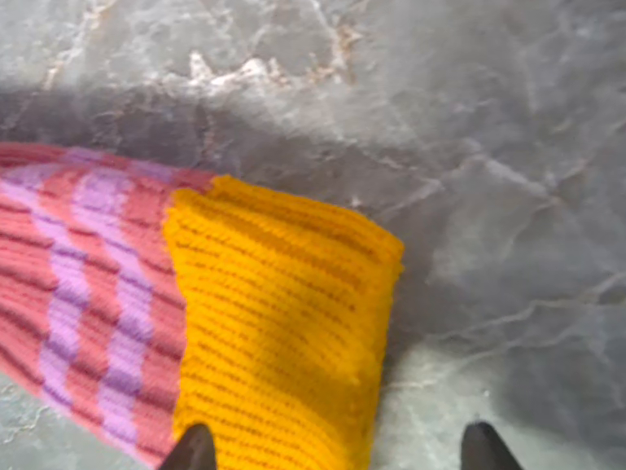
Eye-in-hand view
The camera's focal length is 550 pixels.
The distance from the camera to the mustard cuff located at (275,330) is 4 inches.
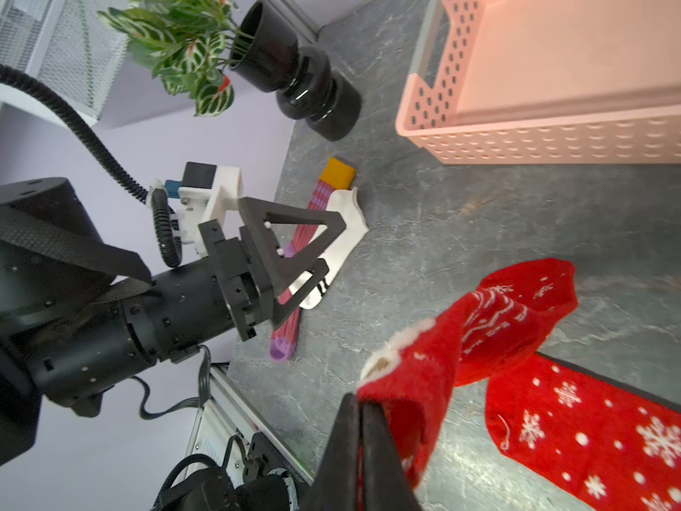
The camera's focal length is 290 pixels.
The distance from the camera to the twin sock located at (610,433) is 8 inches.
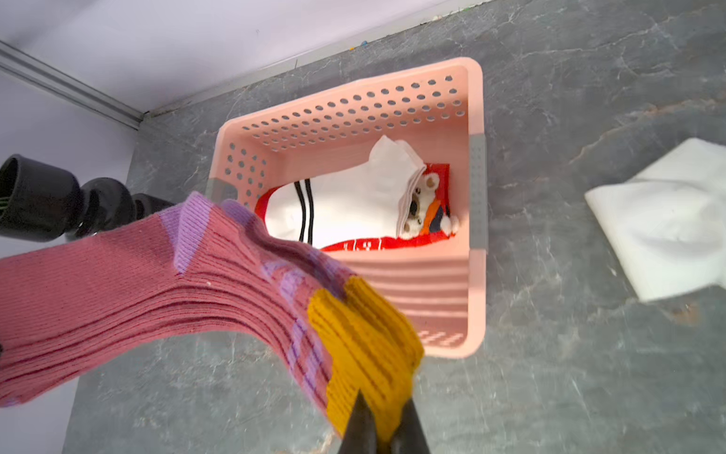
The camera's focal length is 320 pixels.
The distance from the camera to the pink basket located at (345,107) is 13 inches.
